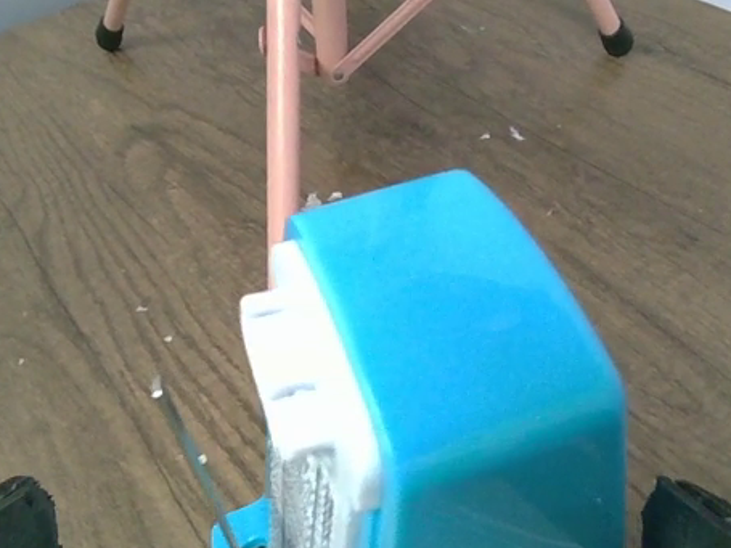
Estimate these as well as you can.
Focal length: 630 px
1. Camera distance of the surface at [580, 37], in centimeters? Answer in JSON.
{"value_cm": 48.0}
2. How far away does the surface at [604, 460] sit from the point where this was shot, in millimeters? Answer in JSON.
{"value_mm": 63}
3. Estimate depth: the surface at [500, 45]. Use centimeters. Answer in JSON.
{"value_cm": 47.6}
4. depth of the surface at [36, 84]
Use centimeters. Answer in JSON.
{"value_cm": 46.4}
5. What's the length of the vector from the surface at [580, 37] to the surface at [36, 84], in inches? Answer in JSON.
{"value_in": 16.2}
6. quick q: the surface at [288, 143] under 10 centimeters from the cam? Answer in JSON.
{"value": false}
